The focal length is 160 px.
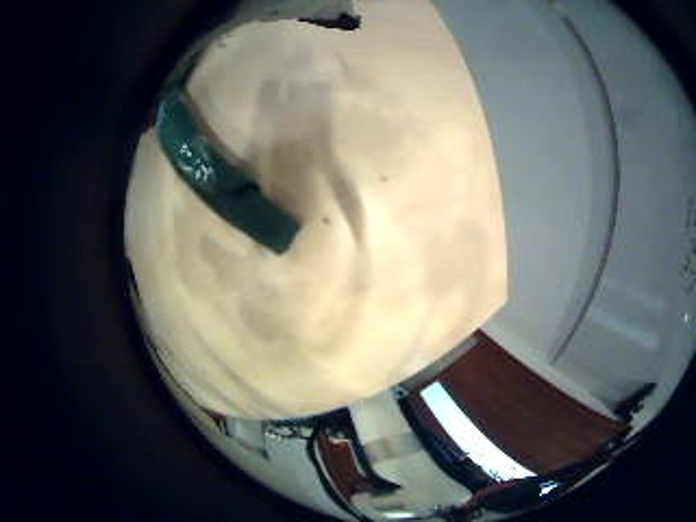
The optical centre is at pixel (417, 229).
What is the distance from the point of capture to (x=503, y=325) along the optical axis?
1.210m

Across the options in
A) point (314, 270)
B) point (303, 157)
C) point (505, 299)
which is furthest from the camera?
point (505, 299)

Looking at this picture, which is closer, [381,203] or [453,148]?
[381,203]

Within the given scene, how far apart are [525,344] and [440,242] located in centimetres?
149.6

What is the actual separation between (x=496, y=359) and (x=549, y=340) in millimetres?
514

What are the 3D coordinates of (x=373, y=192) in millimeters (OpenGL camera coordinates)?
(-39, 33, -138)

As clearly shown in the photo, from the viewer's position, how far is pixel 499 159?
0.633 meters

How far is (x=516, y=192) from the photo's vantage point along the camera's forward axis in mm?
638

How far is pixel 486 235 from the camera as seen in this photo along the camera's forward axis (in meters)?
0.219

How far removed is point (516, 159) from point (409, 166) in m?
0.619

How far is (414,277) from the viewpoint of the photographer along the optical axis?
0.581 feet

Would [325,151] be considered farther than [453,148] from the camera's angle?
No

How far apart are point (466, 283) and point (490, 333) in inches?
58.63

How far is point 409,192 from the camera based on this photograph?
153 mm

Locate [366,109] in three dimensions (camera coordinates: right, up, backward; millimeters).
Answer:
(-45, 104, -118)

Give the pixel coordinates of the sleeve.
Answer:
(218, 175)

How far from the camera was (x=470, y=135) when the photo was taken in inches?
6.81

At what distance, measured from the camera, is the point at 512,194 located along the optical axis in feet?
2.184
